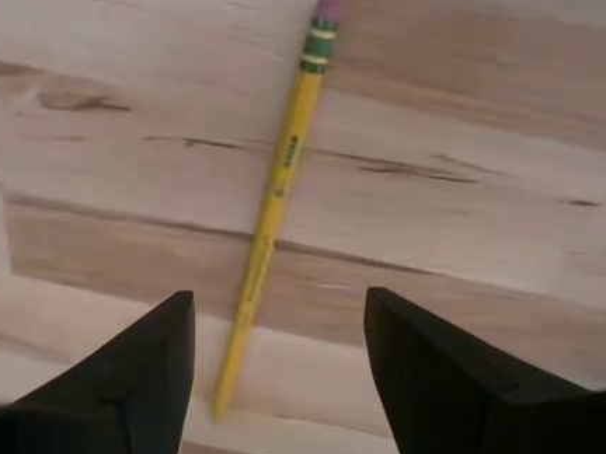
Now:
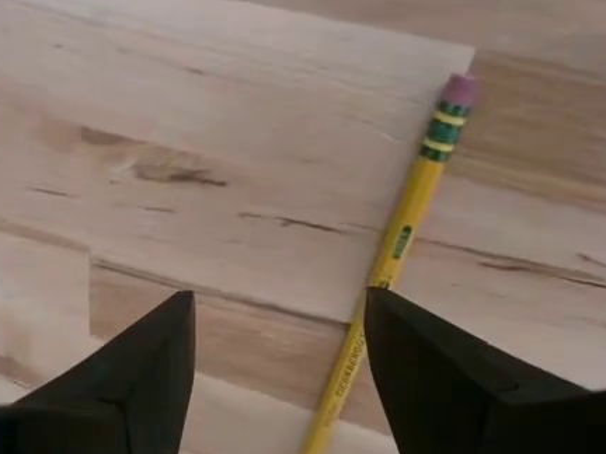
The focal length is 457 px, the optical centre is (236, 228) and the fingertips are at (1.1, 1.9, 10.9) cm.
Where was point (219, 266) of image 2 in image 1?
[132, 191]
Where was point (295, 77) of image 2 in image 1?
[184, 0]
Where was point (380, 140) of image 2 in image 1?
[266, 58]
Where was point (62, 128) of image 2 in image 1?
out of view
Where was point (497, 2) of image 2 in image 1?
out of view
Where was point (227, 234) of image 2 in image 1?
[136, 158]
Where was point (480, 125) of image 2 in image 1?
[348, 40]
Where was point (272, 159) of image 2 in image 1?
[171, 81]
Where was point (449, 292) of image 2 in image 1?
[335, 195]
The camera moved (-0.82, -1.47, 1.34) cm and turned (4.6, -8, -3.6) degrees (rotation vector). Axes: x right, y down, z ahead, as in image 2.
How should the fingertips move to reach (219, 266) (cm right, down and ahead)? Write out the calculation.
Same point in image 1: (132, 191)
Lens distortion: small
Without the rotation = (132, 191) rotated by (-4.6, 8, 3.6) degrees = (199, 224)
Disparity in y = 224 - 266 = -42 px
Pixels from centre = 224 - 228 = -4 px
Depth = (focal length × move down - pixels from centre × move ahead) / disparity = (457 × (-1.47) - (-4) × 1.34) / (-42) = (-671.79 - (-5.36)) / (-42) = -666.43 / (-42) = 15.9 cm
Right of the camera = (x - centre x) × depth / focal length = (219 - 236) × 15.9 / 457 = -0.6 cm
Down from the camera = (y - centre y) × depth / focal length = (266 - 228) × 15.9 / 457 = 1.3 cm
Offset = (right, down, depth) - fingertips = (-0.6, 1.3, 15.9) - (1.1, 1.9, 10.9) = (-1.7, -0.6, 5.0) cm
Is that point where the fingertips would close? no
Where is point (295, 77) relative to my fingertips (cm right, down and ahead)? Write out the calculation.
Same point in image 1: (184, 0)
Lens distortion: small
Without the rotation = (184, 0) rotated by (-4.6, 8, 3.6) degrees = (261, 44)
Disparity in x = 261 - 295 = -34 px
Pixels from centre = 261 - 236 = 25 px
Depth = (focal length × move right - pixels from centre × move ahead) / disparity = (457 × (-0.82) - 25 × 1.34) / (-34) = (-374.74 - 33.5) / (-34) = -408.24 / (-34) = 12.0 cm
Right of the camera = (x - centre x) × depth / focal length = (295 - 236) × 12.0 / 457 = 1.5 cm
Down from the camera = (y - centre y) × depth / focal length = (77 - 228) × 12.0 / 457 = -4.0 cm
Offset = (right, down, depth) - fingertips = (1.5, -4.0, 12.0) - (1.1, 1.9, 10.9) = (0.4, -5.9, 1.1) cm
Is that point where the fingertips would close? no
